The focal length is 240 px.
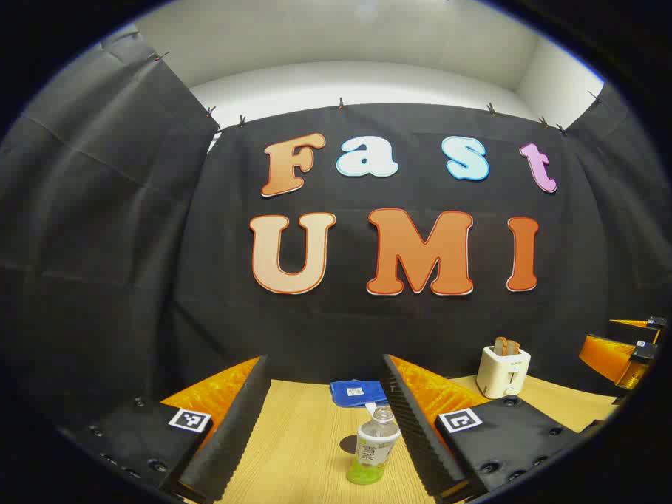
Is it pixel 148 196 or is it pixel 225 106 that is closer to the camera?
pixel 148 196

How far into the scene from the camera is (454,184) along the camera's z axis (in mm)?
747

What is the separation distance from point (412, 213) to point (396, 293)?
30.2 centimetres

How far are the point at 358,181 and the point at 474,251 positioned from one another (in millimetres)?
485

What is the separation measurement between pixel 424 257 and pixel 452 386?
0.645 m

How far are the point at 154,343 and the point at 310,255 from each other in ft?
2.170

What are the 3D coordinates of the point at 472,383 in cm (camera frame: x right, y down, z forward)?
(48.9, 51.9, 60.7)

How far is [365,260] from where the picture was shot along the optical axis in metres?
0.726

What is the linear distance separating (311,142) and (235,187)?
0.374 meters

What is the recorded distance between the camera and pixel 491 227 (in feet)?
2.288

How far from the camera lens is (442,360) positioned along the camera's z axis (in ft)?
2.126

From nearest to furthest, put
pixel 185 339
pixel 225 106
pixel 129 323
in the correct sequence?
pixel 129 323 < pixel 185 339 < pixel 225 106

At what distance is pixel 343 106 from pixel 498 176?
0.765 meters

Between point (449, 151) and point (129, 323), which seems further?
point (449, 151)

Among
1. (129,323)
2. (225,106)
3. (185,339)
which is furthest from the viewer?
(225,106)

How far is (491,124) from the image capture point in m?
0.798

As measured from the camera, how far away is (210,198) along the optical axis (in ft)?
2.846

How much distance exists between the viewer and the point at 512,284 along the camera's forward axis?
635 millimetres

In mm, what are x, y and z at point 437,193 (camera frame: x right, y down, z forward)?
(353, -233, 747)

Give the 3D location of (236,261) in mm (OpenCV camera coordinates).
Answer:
(-353, 39, 785)

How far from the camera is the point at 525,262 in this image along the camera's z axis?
635 mm

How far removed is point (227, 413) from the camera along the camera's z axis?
0.069 meters
